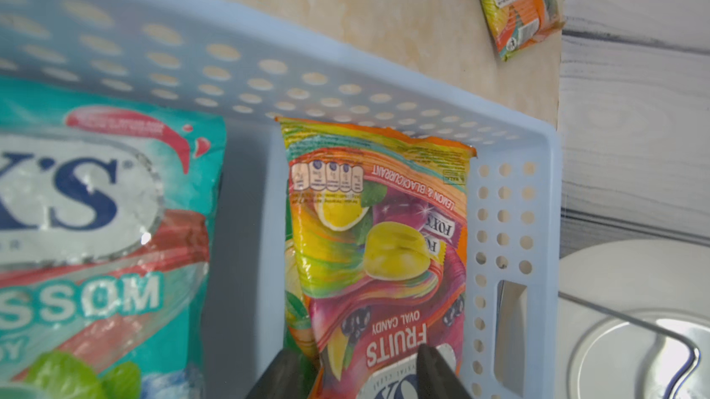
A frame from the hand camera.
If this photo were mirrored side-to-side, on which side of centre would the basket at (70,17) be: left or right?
right
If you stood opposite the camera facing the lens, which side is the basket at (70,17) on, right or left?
right
